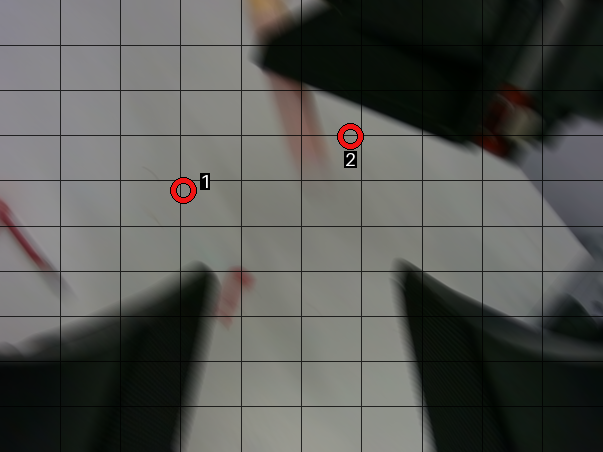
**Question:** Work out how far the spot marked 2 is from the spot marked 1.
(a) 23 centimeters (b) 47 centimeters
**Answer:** a

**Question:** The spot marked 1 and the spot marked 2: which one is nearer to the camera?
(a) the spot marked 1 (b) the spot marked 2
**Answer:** a

